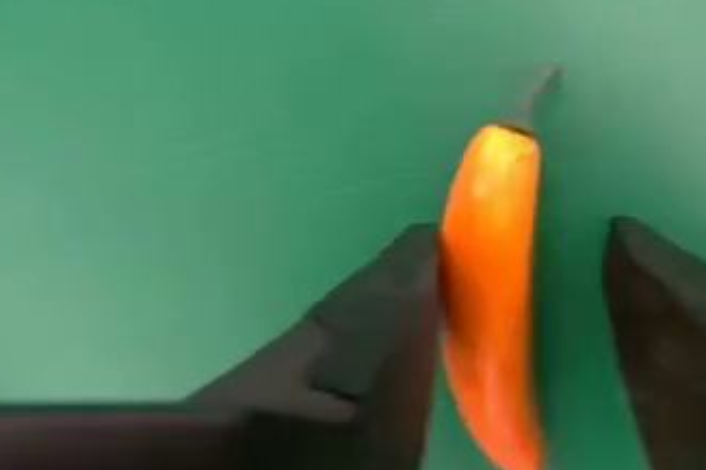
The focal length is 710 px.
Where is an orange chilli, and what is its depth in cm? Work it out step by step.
Pixel: (494, 289)
Opposite edges: (488, 459), (501, 121)
Size in pixels = √((501 − 488)² + (459 − 121)²) = 338 px
Actual size ≈ 5.1 cm
Depth = focal length × actual size / size in pixels = 710 × 5.1 / 338 = 10.7 cm
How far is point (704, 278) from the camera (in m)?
0.085
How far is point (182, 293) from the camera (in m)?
0.129
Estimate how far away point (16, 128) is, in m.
0.137
